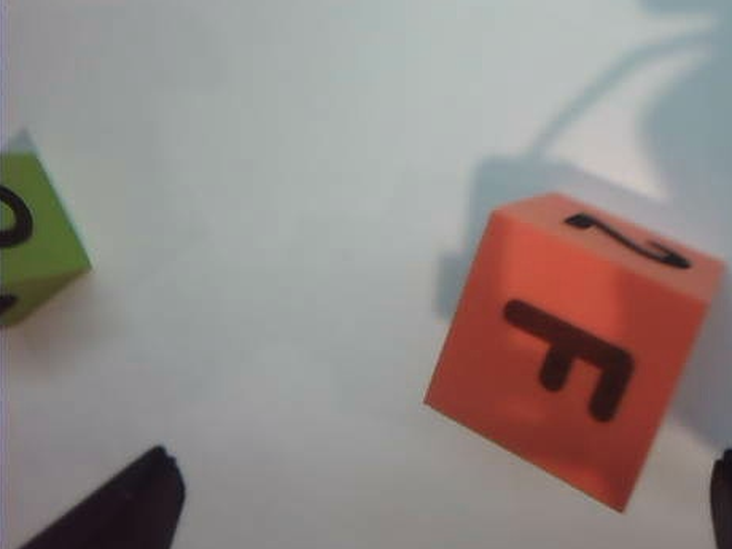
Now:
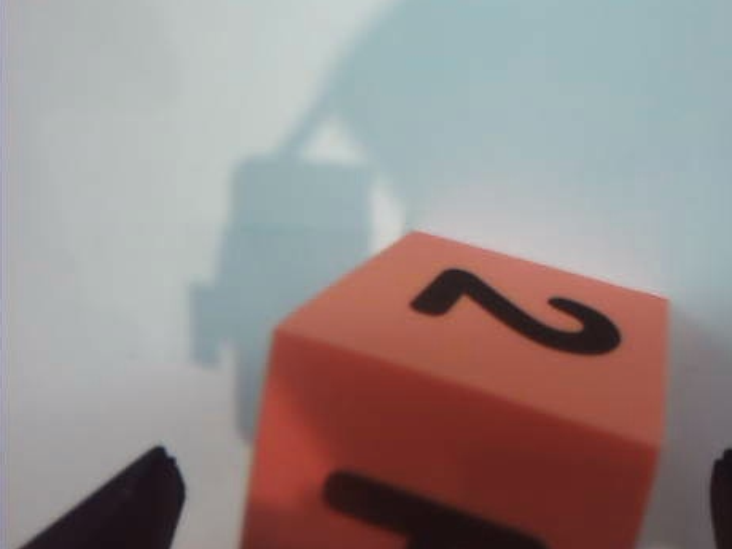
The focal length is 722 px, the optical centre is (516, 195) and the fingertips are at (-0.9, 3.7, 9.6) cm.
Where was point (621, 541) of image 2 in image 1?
[678, 357]
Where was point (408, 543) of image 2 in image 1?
[549, 348]
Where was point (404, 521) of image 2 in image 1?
[550, 334]
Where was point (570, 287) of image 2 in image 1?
[660, 241]
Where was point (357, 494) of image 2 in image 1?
[523, 315]
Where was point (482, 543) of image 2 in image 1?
[595, 353]
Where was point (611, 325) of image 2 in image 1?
[686, 260]
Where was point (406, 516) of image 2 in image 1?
[551, 331]
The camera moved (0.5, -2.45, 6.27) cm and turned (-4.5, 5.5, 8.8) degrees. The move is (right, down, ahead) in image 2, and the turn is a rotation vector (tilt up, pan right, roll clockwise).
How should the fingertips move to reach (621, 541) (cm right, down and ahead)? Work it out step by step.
Same point in image 1: (678, 357)
Lens distortion: small
Without the rotation = (678, 357) rotated by (4.5, -5.5, -8.8) degrees = (623, 276)
Shift in y = 276 - 541 = -265 px
Pixels from centre = 276 - 195 = 81 px
Depth = (focal length * move down - pixels from centre * move ahead) / shift = (722 * (-2.45) - 81 * 6.27) / (-265) = (-1768.9 - 507.87) / (-265) = -2276.77 / (-265) = 8.6 cm
Right of the camera = (x - centre x) * depth / focal length = (621 - 516) * 8.6 / 722 = 1.3 cm
Down from the camera = (y - centre y) * depth / focal length = (541 - 195) * 8.6 / 722 = 4.1 cm
Offset = (right, down, depth) - fingertips = (1.3, 4.1, 8.6) - (-0.9, 3.7, 9.6) = (2.2, 0.4, -1.0) cm
Between the fingers? maybe
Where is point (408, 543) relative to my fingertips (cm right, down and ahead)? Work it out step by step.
Same point in image 1: (549, 348)
Lens distortion: small
Without the rotation = (549, 348) rotated by (4.5, -5.5, -8.8) degrees = (498, 288)
Shift in y = 288 - 543 = -255 px
Pixels from centre = 288 - 195 = 93 px
Depth = (focal length * move down - pixels from centre * move ahead) / shift = (722 * (-2.45) - 93 * 6.27) / (-255) = (-1768.9 - 583.11) / (-255) = -2352.01 / (-255) = 9.2 cm
Right of the camera = (x - centre x) * depth / focal length = (408 - 516) * 9.2 / 722 = -1.4 cm
Down from the camera = (y - centre y) * depth / focal length = (543 - 195) * 9.2 / 722 = 4.4 cm
Offset = (right, down, depth) - fingertips = (-1.4, 4.4, 9.2) - (-0.9, 3.7, 9.6) = (-0.5, 0.7, -0.4) cm
Between the fingers? yes
